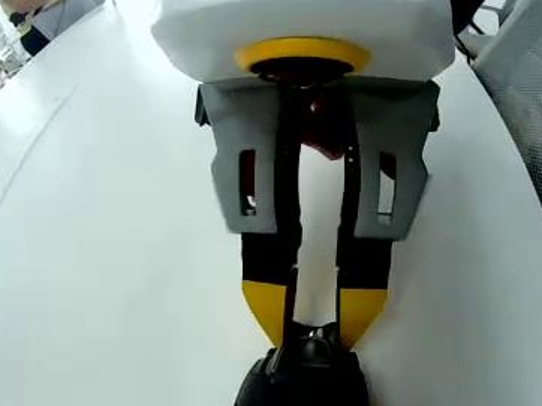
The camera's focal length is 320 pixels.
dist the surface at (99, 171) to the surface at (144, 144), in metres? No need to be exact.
approximately 0.05 m
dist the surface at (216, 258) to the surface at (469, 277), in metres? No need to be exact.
approximately 0.16 m
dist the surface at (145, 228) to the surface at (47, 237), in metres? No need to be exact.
approximately 0.12 m
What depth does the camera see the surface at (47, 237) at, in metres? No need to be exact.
approximately 0.25 m
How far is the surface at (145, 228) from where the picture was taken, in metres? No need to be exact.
approximately 0.23 m
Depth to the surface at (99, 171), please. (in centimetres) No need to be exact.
approximately 28 cm
